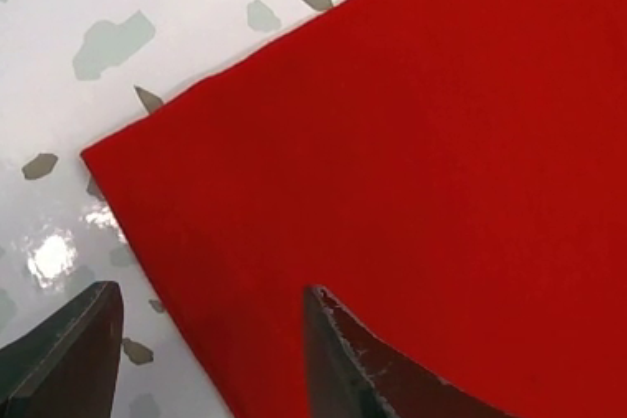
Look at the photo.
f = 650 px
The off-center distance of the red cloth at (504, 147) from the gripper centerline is 9 centimeters to the right.
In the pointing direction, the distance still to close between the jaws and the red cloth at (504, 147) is 6 centimeters.
